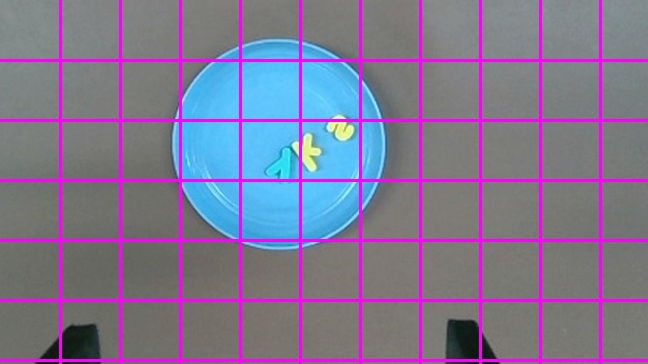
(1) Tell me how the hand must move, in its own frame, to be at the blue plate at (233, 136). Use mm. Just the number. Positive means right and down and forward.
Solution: [-66, -4, +398]
